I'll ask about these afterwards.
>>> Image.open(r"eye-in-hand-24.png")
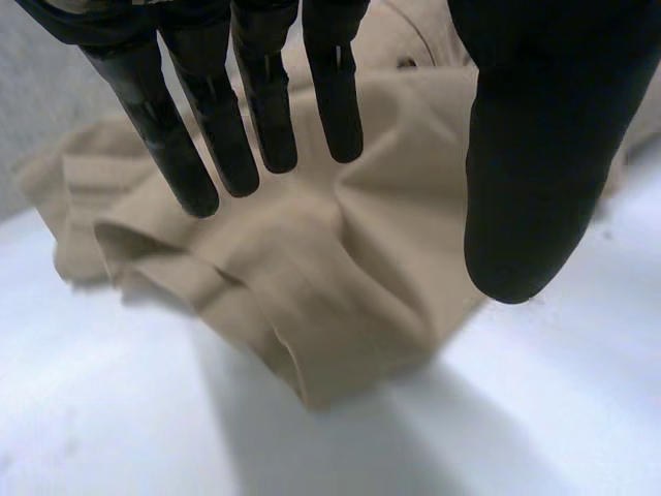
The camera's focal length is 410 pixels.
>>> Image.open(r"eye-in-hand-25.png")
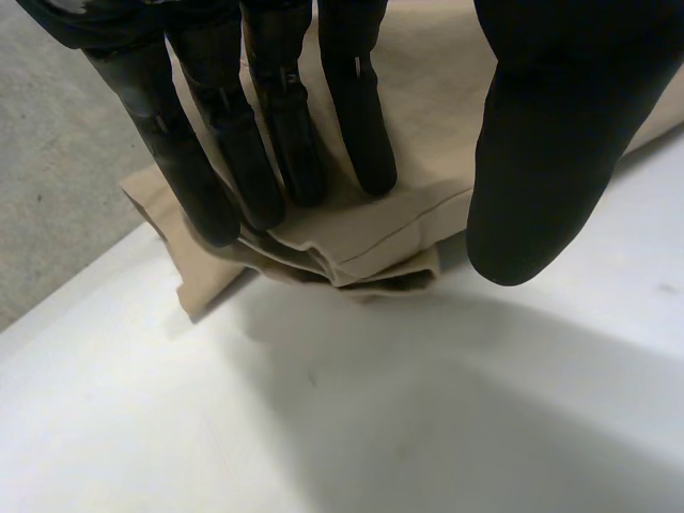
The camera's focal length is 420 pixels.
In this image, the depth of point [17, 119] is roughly 496 millimetres.
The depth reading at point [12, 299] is 524 millimetres.
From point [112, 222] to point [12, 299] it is 151 millimetres.
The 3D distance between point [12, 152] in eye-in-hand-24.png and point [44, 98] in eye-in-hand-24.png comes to 96 millimetres.
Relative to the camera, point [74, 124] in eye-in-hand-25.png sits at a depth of 527 millimetres.
